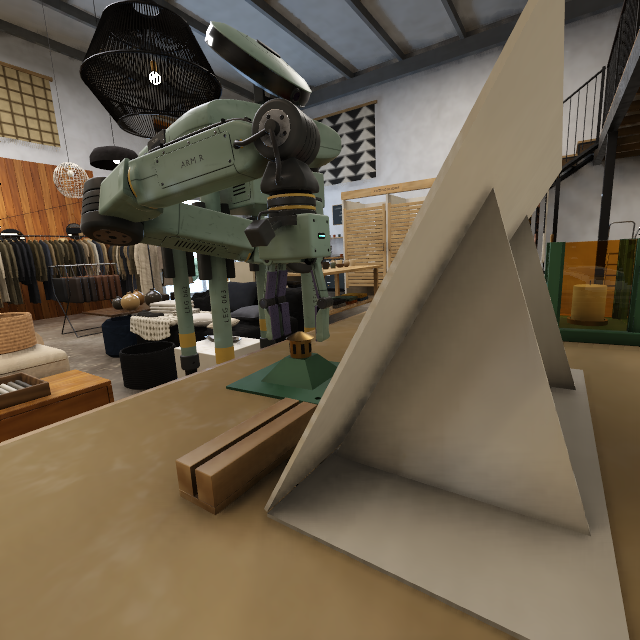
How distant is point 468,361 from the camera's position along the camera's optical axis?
23.0cm

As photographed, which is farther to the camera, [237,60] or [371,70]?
[371,70]

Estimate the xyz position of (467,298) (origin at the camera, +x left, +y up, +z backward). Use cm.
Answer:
(-9.3, 1.4, -22.4)

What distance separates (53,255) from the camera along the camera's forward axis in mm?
6270

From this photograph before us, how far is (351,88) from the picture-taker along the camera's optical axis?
340.46 inches

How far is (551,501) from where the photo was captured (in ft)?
0.715

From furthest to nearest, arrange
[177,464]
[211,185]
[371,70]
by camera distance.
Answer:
[371,70] → [211,185] → [177,464]

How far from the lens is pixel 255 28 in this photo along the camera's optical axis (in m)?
6.805

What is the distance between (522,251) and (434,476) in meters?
0.296

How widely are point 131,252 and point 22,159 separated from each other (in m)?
2.899

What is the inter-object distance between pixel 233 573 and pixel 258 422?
12.6 cm

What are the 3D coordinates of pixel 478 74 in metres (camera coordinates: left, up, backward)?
(-3.241, 5.020, -7.278)

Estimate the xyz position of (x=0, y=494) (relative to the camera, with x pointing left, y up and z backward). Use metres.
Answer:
(0.251, -0.137, -0.280)

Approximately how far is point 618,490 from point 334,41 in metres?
9.214

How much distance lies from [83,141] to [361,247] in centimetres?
627.1

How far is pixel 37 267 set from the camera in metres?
6.138

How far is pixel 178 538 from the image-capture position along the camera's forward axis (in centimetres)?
22.7

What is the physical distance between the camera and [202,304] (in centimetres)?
407.2

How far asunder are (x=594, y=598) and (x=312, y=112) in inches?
429.66

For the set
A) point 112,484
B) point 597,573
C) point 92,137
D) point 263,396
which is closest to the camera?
point 597,573

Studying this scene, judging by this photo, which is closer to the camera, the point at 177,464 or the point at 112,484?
the point at 177,464

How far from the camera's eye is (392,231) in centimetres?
693.1

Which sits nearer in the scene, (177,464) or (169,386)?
(177,464)
